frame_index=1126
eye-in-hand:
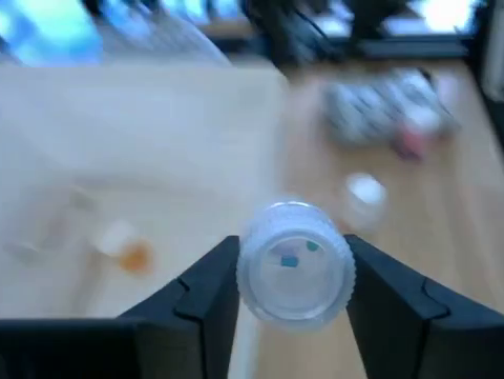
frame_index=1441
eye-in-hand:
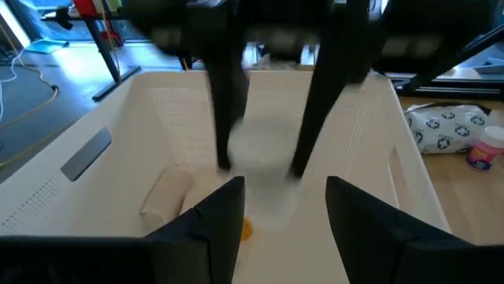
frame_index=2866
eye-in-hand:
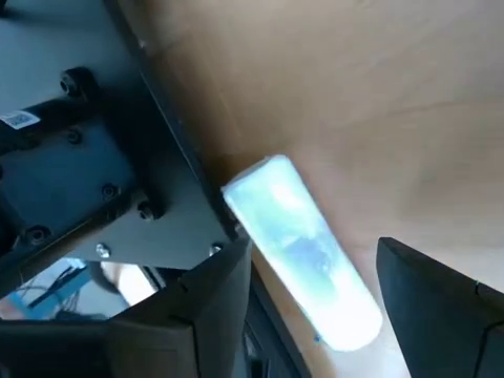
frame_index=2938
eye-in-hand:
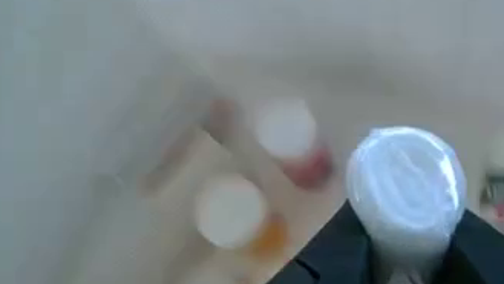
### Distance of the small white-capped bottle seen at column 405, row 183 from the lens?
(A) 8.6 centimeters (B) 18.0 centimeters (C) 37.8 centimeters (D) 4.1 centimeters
(A)

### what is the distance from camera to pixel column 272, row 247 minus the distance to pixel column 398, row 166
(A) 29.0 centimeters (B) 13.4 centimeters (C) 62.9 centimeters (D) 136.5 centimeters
(A)

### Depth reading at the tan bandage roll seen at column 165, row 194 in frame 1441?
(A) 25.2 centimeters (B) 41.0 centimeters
(B)

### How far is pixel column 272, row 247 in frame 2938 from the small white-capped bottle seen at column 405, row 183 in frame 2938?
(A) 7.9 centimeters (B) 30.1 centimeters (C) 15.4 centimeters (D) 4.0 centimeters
(B)

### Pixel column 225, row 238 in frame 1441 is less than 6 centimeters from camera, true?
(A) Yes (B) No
(B)

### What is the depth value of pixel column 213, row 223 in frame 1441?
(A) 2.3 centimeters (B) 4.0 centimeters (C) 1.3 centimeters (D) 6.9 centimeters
(D)

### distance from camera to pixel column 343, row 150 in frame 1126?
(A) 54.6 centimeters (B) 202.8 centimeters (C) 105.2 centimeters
(A)

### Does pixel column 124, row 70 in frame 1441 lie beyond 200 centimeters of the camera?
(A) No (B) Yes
(B)

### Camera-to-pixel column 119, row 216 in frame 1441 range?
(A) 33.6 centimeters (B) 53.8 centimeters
(A)

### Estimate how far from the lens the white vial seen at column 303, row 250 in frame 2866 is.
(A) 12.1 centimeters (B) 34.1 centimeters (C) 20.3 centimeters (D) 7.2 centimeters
(A)

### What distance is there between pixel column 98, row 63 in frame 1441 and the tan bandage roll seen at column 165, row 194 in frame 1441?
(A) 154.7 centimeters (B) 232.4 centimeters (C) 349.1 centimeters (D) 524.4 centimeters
(C)

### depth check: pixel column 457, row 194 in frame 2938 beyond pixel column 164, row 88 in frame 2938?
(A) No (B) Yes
(A)

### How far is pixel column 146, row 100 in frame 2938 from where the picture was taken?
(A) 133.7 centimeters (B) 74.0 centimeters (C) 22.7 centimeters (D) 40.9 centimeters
(D)

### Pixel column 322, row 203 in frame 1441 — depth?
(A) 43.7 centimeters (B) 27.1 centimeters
(A)

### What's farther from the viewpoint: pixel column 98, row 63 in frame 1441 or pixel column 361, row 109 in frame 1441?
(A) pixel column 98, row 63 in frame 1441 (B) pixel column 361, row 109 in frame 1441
(A)

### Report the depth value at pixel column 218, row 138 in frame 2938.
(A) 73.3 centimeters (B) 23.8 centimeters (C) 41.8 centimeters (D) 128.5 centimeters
(C)

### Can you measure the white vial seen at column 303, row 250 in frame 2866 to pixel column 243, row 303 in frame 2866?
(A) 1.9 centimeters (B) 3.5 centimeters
(B)

